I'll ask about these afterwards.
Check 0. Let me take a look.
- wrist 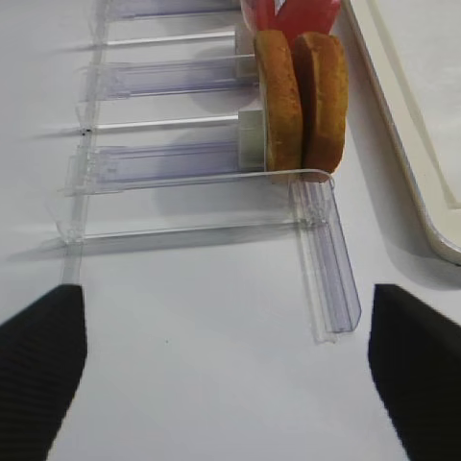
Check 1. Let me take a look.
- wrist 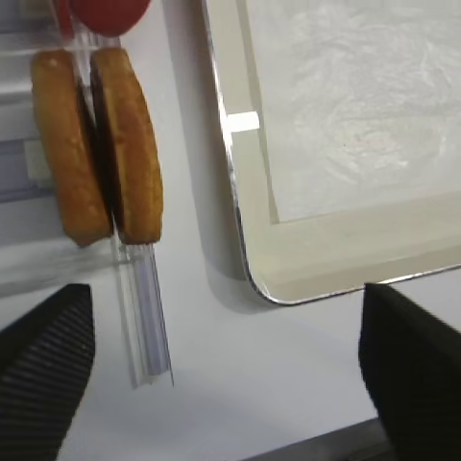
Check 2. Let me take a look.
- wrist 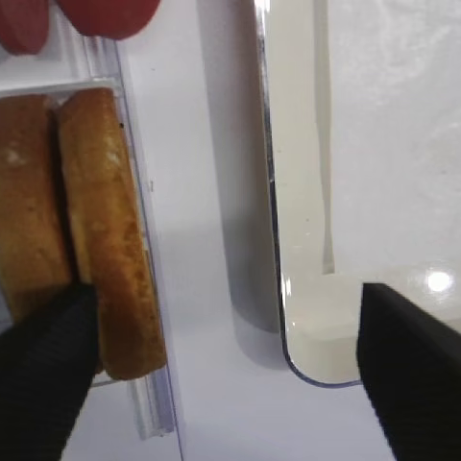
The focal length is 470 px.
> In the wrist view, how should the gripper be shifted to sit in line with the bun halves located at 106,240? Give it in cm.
left 3.2, then up 1.8
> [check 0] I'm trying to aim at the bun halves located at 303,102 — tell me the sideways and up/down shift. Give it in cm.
right 4.7, then up 2.7
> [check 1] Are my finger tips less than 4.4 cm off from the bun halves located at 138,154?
Nope
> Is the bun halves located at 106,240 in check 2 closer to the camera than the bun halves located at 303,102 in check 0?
Yep
